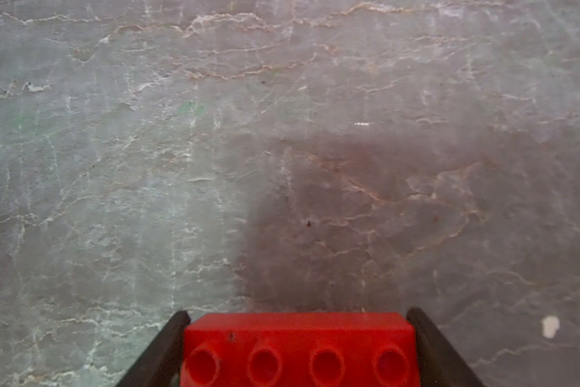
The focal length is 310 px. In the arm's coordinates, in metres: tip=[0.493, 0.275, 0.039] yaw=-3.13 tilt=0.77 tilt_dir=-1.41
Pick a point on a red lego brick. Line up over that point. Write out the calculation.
Red lego brick: pixel (279, 374)
Going straight down, the gripper lands at: (301, 331)
Offset right in the image ≈ -0.002 m
Offset up in the image ≈ -0.004 m
Image right, in the arm's axes = (cos(yaw), sin(yaw)) = (cos(-3.13), sin(-3.13)) = (-1.000, -0.012)
Image up, in the arm's axes = (-sin(yaw), cos(yaw)) = (0.012, -1.000)
Move = offset right · image right + offset up · image up = -0.002 · (-1.000, -0.012) + (-0.004) · (0.012, -1.000) = (0.002, 0.004) m
Goal = tip + move = (0.493, 0.275) + (0.002, 0.004) = (0.495, 0.279) m
Length of the move = √(0.002² + 0.004²) = 0.004 m
Lined up to begin with (within 0.02 m)? 0.004 < 0.02, so yes
